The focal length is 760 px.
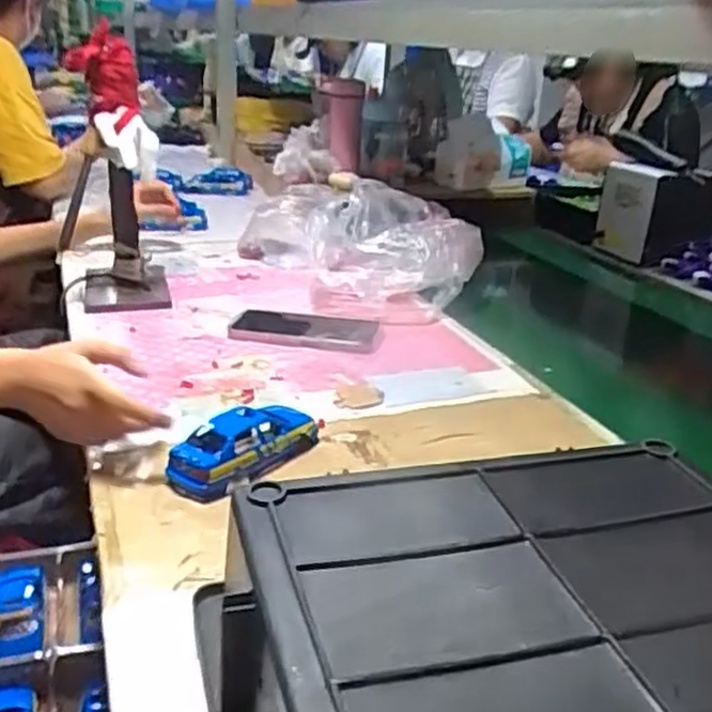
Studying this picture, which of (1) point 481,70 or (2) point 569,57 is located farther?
(1) point 481,70

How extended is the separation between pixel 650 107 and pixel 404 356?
1.694 metres

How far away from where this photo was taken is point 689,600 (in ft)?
1.132

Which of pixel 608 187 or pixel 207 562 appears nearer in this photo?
pixel 207 562

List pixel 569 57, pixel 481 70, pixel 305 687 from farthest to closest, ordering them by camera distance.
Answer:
1. pixel 481 70
2. pixel 569 57
3. pixel 305 687

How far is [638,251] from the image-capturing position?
4.242 ft

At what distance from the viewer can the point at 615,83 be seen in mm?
2022

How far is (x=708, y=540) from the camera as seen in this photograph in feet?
1.277

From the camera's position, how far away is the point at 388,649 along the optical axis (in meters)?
0.305

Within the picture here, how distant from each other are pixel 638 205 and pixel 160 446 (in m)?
0.926

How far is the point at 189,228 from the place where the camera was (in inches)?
52.06

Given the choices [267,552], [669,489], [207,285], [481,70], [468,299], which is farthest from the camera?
[481,70]

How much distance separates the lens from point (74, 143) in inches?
71.19

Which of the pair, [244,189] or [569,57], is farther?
[569,57]

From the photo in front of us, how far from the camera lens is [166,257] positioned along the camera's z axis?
3.791 ft

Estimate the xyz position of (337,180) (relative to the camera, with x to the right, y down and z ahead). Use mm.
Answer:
(-33, -312, 1349)

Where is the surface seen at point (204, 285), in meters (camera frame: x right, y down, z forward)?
(-0.208, -0.096, 1.048)

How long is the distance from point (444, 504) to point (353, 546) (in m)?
0.064

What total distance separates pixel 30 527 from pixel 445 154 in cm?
102.8

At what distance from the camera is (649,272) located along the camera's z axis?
1.217 metres

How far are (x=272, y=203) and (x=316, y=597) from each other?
0.873m

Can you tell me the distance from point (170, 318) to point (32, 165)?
682 millimetres

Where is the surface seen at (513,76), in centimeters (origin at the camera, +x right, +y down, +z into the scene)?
(54.0, -95.7, 260.6)
